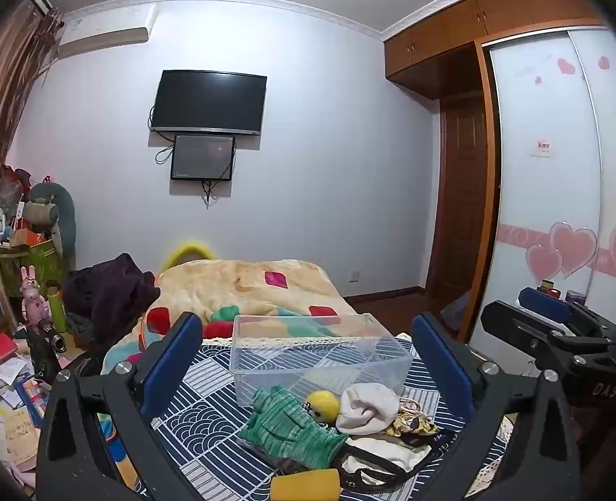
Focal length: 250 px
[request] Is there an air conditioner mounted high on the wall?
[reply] Yes, there is a white air conditioner high on the wall at the left.
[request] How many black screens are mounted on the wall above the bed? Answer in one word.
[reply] Two
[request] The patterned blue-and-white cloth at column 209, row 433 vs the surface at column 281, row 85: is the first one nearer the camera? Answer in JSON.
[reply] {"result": true}
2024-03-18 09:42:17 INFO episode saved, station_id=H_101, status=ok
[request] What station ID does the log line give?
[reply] The station ID in the log line is H_101.
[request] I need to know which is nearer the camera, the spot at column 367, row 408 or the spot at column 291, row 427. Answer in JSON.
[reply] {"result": "spot at column 291, row 427"}
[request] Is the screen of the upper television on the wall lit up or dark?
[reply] The upper television's screen is dark.
